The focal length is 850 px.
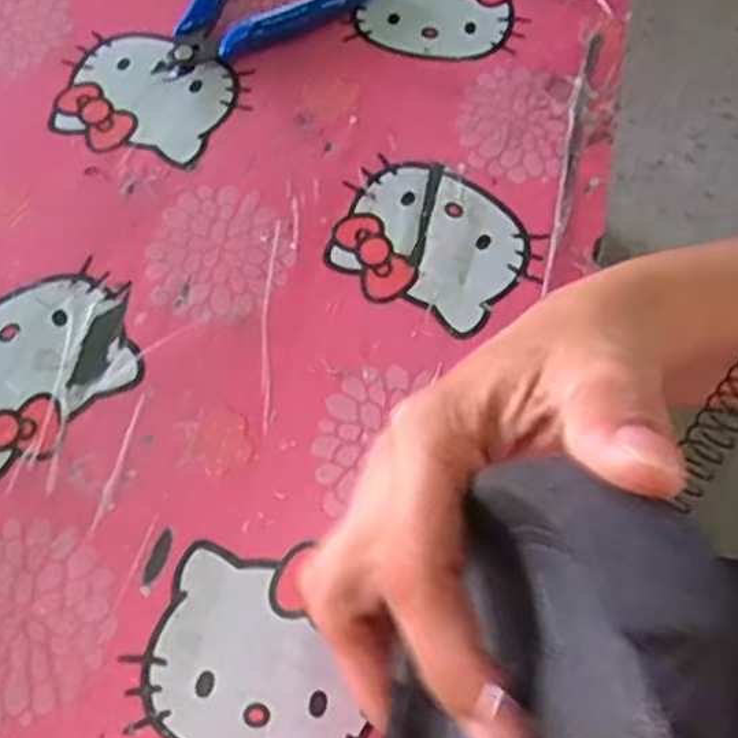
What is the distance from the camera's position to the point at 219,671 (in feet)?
0.939

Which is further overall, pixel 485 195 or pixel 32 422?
pixel 485 195

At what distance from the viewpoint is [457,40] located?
417mm

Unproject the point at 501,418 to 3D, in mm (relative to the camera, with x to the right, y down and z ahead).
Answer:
(32, 12, 207)

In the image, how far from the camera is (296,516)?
1.017 ft

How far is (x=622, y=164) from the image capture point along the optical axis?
1411 mm

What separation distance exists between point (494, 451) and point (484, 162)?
0.211 meters

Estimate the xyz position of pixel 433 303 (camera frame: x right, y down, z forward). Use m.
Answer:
(0.027, -0.027, 0.352)

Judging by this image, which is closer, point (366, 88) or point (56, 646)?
point (56, 646)

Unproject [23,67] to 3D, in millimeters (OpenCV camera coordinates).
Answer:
(-166, -145, 398)

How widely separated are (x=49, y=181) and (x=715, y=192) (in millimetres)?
1299

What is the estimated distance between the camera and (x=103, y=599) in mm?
294

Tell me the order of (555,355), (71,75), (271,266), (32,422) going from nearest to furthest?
1. (555,355)
2. (32,422)
3. (271,266)
4. (71,75)

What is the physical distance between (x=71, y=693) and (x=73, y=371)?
11.9 cm

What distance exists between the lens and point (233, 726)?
27.9 centimetres

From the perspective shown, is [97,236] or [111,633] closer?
[111,633]

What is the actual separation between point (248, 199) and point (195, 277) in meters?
0.046

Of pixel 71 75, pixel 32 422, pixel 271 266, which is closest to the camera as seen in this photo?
pixel 32 422

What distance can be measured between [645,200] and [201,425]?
122.7 cm

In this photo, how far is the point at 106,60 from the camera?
402 millimetres

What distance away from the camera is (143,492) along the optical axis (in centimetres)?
31.0

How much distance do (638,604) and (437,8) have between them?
1.181 feet

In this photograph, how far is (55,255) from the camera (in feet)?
1.156
